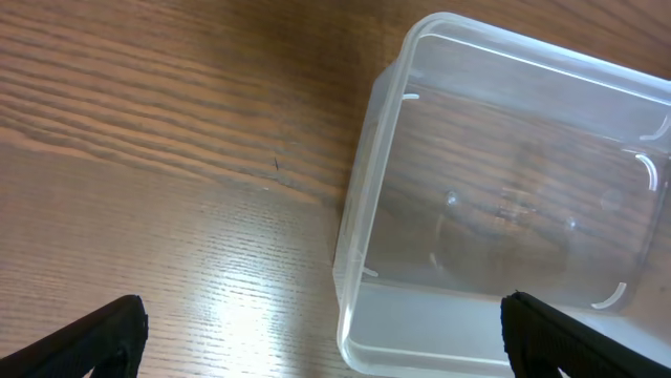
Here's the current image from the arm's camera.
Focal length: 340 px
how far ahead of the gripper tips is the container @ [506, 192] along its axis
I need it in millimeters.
189 mm

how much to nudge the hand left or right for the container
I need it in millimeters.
145 mm right

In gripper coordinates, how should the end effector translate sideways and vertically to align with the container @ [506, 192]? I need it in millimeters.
145 mm right and 57 mm down

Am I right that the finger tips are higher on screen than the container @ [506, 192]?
no

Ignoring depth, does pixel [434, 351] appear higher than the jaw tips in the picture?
no

